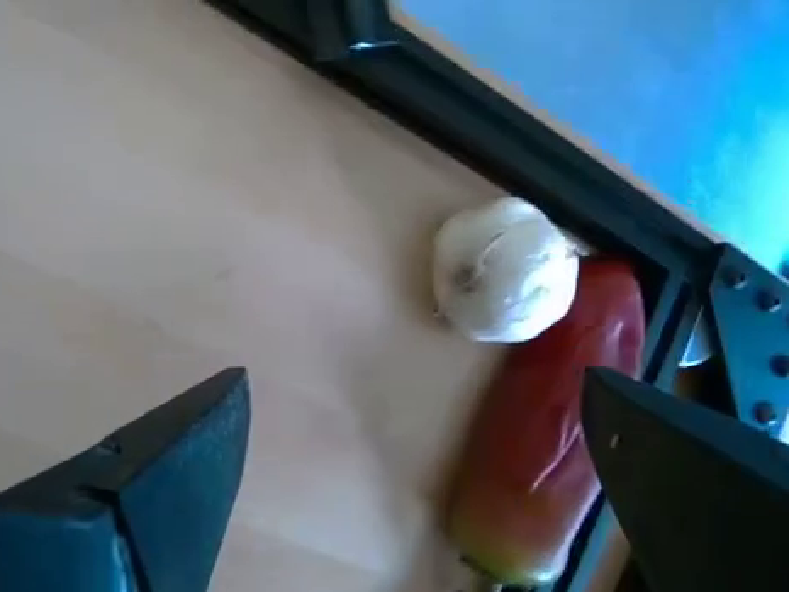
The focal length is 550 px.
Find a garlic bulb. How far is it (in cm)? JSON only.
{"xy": [506, 260], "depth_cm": 16.7}
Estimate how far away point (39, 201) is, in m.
0.16
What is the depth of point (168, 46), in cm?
17.2
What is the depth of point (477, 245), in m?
0.17
